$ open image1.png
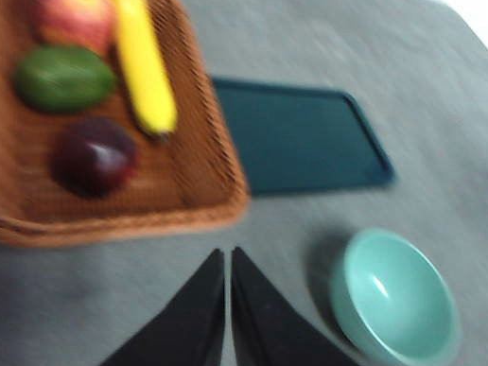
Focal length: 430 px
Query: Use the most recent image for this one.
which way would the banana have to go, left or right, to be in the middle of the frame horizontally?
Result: right
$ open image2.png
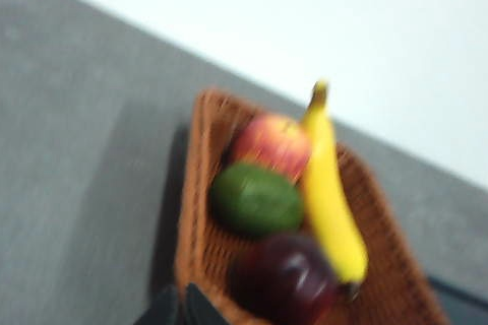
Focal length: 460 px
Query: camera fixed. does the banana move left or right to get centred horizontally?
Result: left
